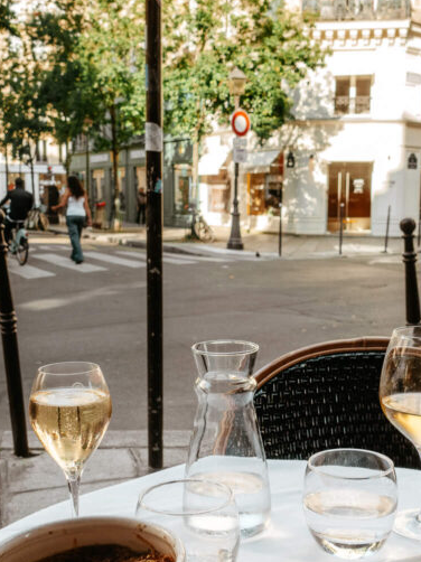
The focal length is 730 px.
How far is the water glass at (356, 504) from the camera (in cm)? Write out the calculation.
Endpoints: (350, 448), (350, 558)
Physical size ≈ 15.5 cm
Apparent size = 558 − 448 = 110 px
Distance from the camera = focal length × physical size ÷ apparent size = 730 × 15.5 ÷ 110 = 102.9 cm
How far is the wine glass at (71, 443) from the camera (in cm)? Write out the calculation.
Endpoints: (75, 362), (75, 516)
Physical size ≈ 25.3 cm
Apparent size = 516 − 362 = 154 px
Distance from the camera = focal length × physical size ÷ apparent size = 730 × 25.3 ÷ 154 = 119.9 cm
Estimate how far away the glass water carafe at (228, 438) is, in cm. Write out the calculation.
Endpoints: (227, 342), (243, 537)
Physical size ≈ 29.2 cm
Apparent size = √((243 − 227)² + (537 − 342)²) = 196 px
Distance from the camera = focal length × physical size ÷ apparent size = 730 × 29.2 ÷ 196 = 108.8 cm
